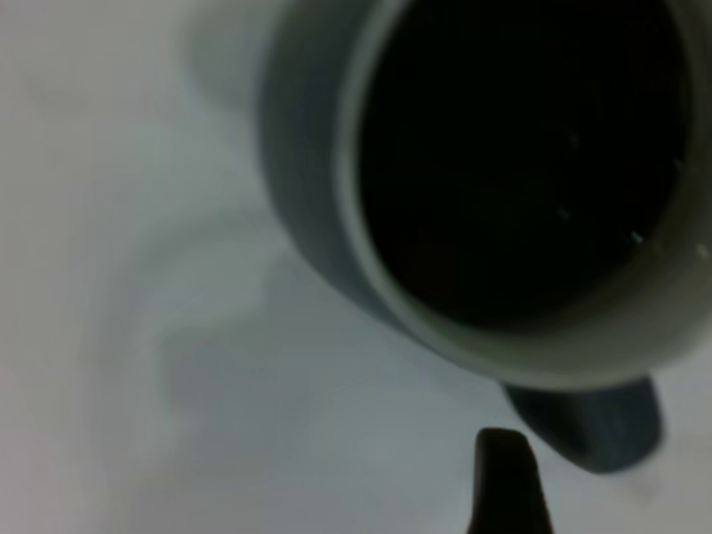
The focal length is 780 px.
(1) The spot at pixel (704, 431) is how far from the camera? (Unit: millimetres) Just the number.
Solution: 252
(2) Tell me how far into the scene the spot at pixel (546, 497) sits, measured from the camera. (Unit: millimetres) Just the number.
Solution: 244
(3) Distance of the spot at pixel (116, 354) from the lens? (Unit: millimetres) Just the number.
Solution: 205
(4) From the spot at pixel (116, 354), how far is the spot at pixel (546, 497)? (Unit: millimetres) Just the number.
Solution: 137
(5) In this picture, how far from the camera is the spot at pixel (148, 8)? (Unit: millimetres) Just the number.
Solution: 189
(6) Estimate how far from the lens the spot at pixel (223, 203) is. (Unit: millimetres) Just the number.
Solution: 203
